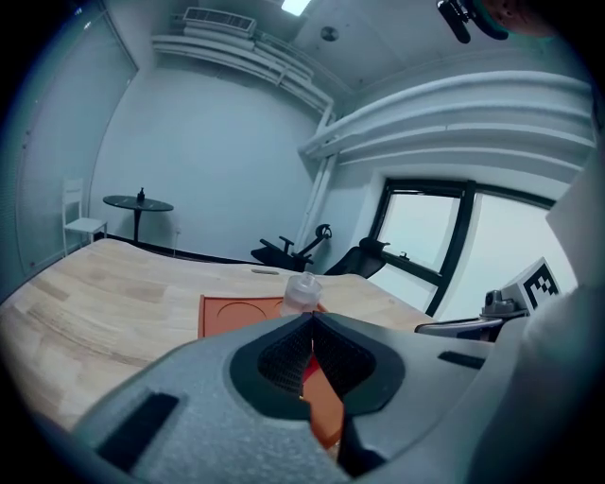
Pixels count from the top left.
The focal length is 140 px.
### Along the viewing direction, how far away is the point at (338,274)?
1.265 m.

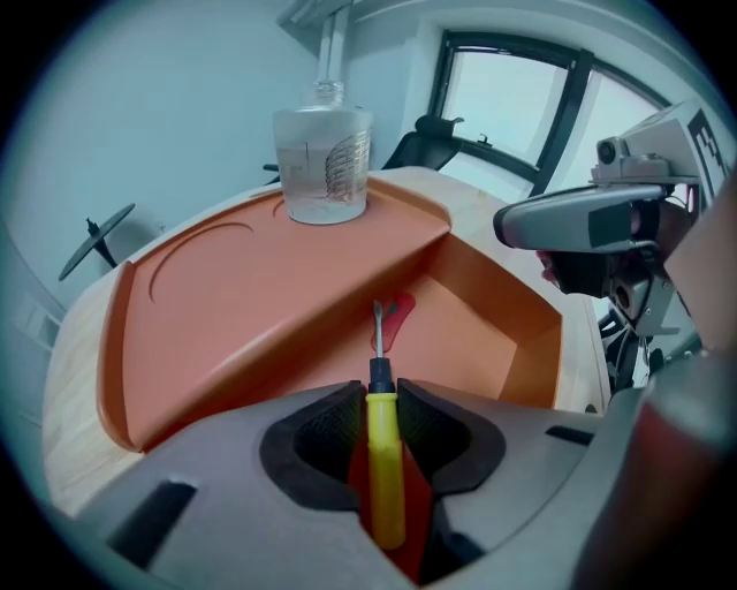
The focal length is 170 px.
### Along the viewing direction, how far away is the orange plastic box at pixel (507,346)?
0.138 m.

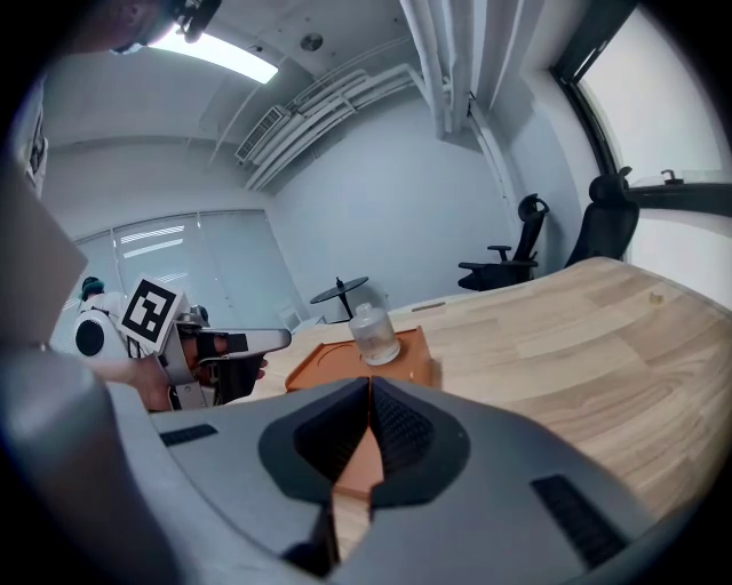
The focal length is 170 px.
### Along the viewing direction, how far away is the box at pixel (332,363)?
0.316 m.

